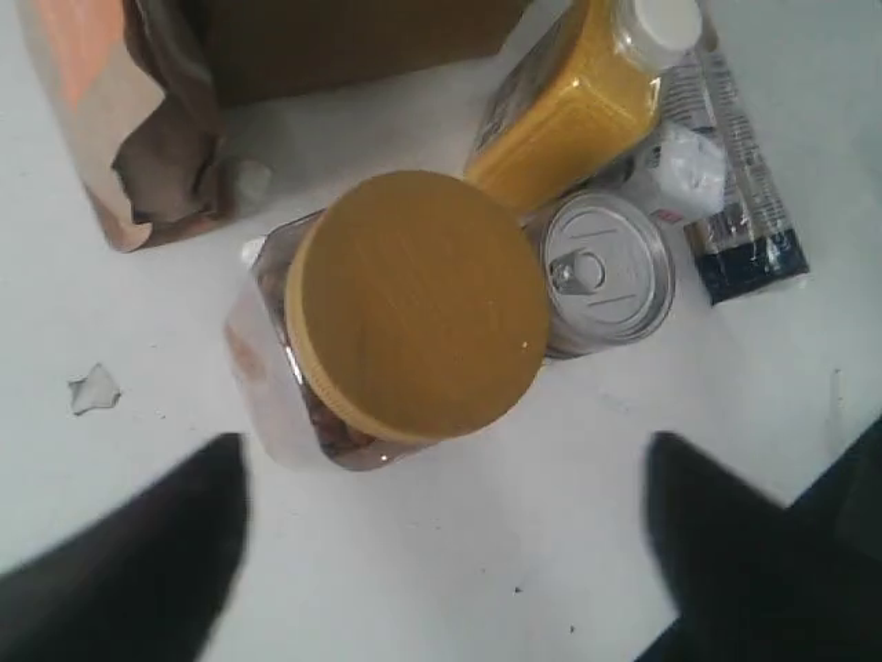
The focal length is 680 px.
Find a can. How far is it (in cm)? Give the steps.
Position in the image: (604, 255)
Endpoints: (590, 193), (617, 345)
Span in the image = √((617 − 590)² + (345 − 193)²) = 154 px
Real span ≈ 7.3 cm
Distance from the camera = focal length × real span ÷ span in the image = 680 × 7.3 ÷ 154 = 32.2 cm
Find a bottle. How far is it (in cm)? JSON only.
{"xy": [576, 104], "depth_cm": 33.0}
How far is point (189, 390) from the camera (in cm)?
34.7
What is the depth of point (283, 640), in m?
0.330
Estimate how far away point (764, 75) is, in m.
0.569
